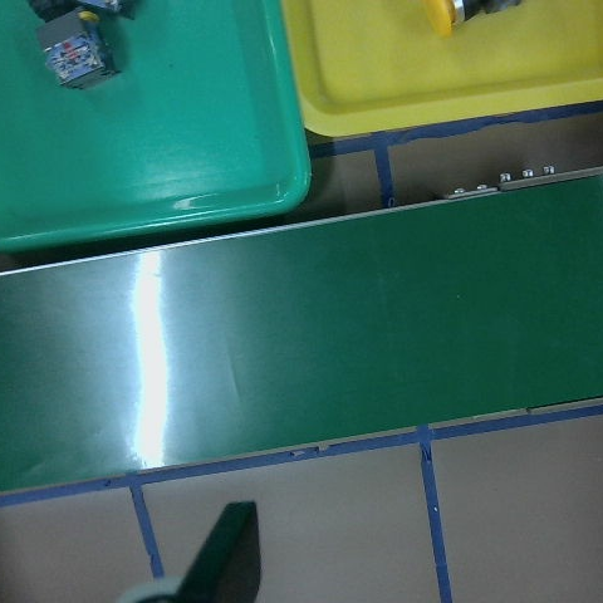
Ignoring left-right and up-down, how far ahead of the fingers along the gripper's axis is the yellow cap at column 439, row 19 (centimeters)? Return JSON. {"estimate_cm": 25.7}
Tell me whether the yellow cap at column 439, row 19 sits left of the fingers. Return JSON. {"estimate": false}
